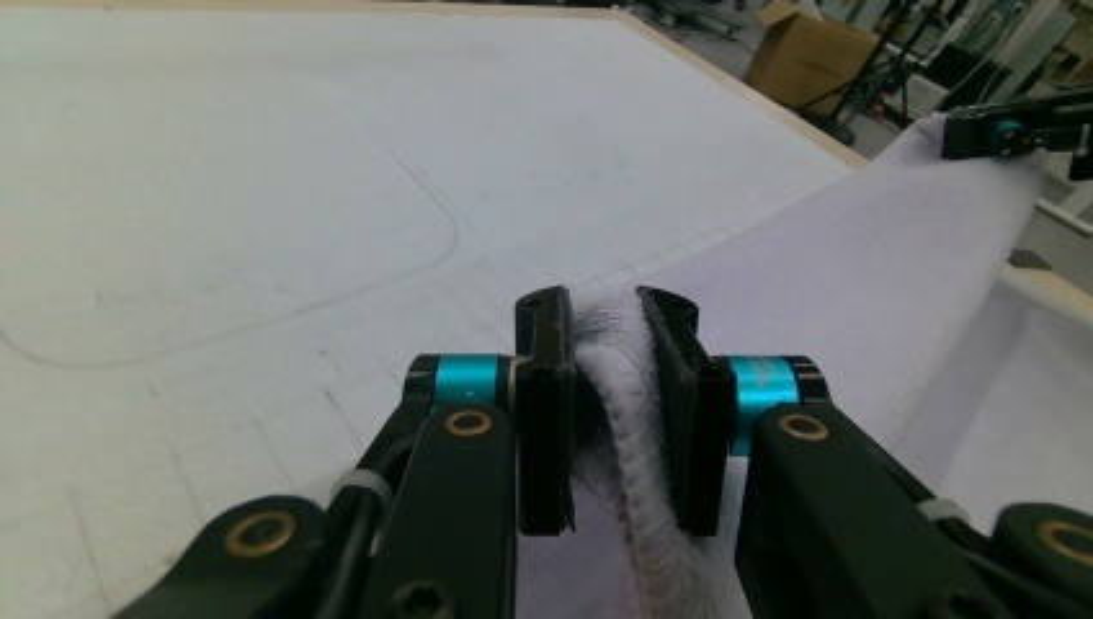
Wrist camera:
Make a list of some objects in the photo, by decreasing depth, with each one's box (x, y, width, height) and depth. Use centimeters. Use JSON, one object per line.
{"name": "black tripod", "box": [797, 0, 146, 147], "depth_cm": 249.5}
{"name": "brown cardboard box", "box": [745, 0, 131, 113], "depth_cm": 246.1}

